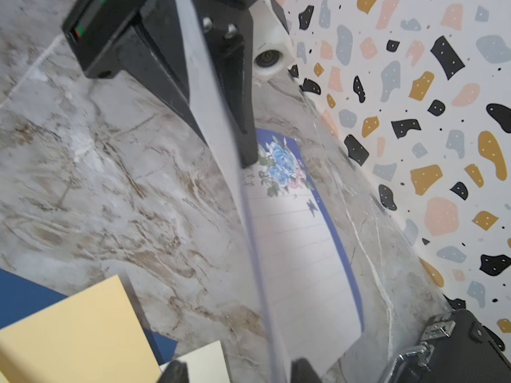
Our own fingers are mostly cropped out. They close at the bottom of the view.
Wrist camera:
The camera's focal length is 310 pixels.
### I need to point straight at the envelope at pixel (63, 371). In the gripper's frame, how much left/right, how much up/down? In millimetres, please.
Go 137 millimeters to the left and 126 millimeters down.

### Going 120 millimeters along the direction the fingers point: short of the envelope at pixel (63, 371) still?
No.

